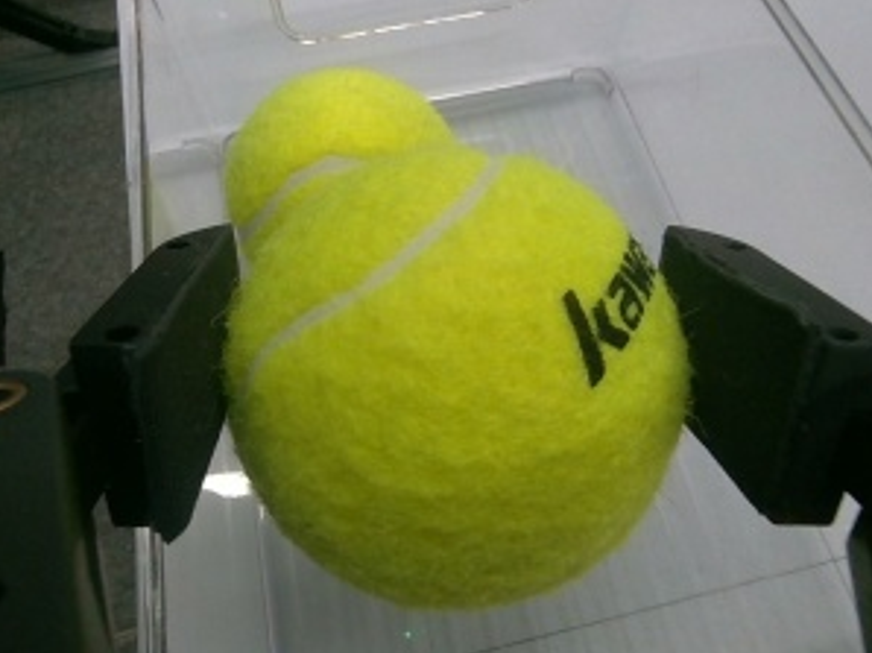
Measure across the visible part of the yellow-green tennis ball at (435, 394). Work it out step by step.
Real size ≈ 6.5 cm
Endpoints: (270, 508), (642, 252)
Size in pixels = √((642 − 270)² + (508 − 252)²) = 452 px
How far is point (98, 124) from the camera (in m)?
1.130
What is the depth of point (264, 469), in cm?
9.1
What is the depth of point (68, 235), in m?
1.035
